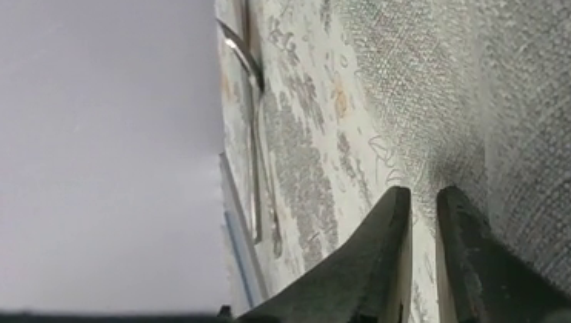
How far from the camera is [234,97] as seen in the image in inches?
22.11

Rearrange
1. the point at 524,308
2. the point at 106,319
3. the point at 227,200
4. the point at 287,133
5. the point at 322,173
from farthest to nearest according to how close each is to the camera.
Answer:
the point at 227,200 > the point at 287,133 > the point at 322,173 > the point at 524,308 > the point at 106,319

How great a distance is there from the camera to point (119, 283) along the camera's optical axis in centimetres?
85.4

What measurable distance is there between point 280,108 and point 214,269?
0.55m

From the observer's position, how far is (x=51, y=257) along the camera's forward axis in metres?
0.80

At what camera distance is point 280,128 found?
38.2 cm

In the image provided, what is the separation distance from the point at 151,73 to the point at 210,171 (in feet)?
0.48

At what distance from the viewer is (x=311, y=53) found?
0.936ft

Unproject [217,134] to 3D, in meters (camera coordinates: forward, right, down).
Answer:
(0.746, -0.069, -0.030)

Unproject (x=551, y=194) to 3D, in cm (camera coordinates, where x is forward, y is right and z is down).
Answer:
(9.7, 4.0, 0.5)

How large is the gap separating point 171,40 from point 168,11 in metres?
0.03

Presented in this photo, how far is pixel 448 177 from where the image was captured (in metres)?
0.14

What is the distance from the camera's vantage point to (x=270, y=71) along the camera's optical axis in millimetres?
389

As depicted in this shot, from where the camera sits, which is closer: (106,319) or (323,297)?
(106,319)

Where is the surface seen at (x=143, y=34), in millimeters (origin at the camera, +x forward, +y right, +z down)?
(645, -126, -118)

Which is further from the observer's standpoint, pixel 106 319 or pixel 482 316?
pixel 482 316

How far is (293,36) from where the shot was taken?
31.5 centimetres

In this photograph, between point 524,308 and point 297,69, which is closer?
point 524,308

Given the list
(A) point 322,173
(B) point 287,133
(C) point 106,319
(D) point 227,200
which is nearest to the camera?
(C) point 106,319

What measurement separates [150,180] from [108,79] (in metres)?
0.14

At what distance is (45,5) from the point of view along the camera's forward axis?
1.998 feet

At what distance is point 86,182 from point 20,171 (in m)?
0.06

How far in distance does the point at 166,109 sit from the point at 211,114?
4.5cm
